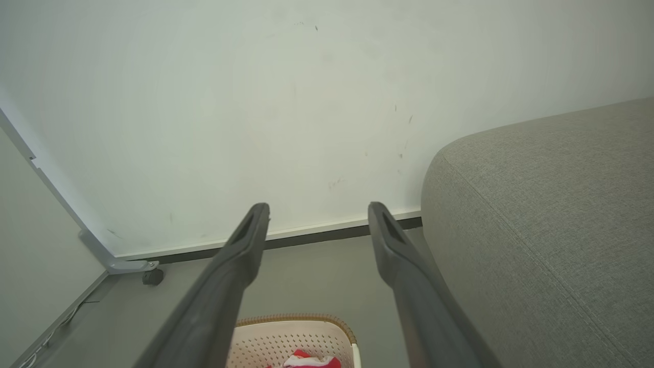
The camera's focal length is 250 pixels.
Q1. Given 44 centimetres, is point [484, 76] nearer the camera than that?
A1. No.

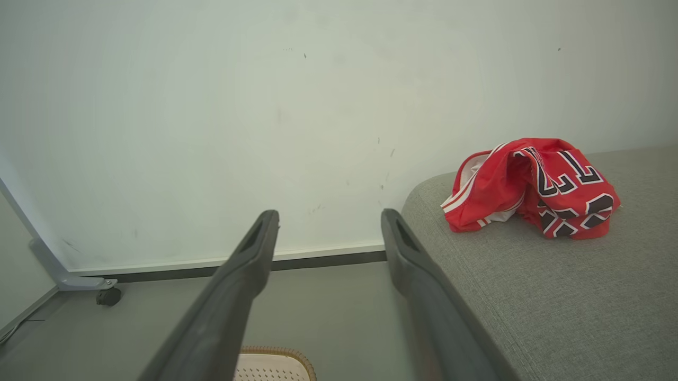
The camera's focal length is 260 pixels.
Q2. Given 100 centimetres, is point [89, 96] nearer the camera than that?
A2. Yes.

